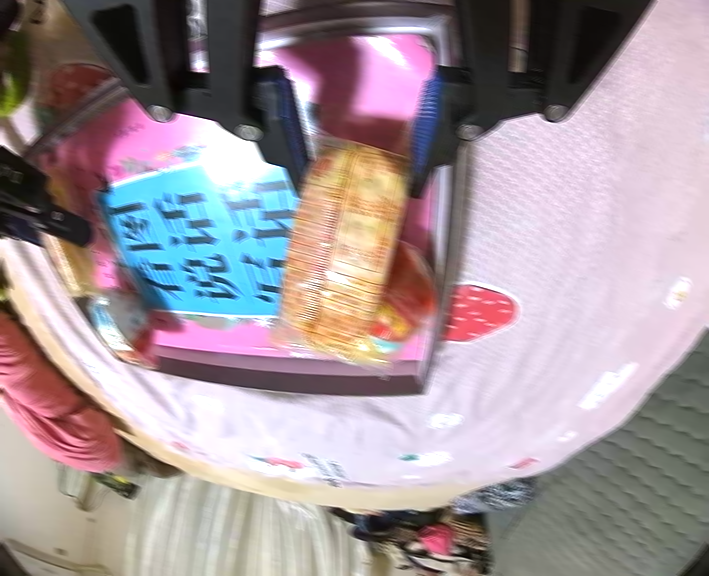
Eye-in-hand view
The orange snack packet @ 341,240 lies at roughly 105 mm from the camera.
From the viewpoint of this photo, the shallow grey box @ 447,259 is 137 mm away.
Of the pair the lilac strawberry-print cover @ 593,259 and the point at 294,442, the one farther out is the point at 294,442.
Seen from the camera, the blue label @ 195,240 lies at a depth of 165 mm.
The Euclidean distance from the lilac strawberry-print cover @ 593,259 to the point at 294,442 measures 390 mm.
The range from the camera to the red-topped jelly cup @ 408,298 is 134 mm.
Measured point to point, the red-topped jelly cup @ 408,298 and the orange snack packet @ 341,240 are 46 mm apart.
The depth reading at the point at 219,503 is 1820 mm.
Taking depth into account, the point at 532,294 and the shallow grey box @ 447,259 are 81 mm apart.
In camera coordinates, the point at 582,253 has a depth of 144 mm.
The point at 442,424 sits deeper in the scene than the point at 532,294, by 121 mm.
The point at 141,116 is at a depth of 112 mm.
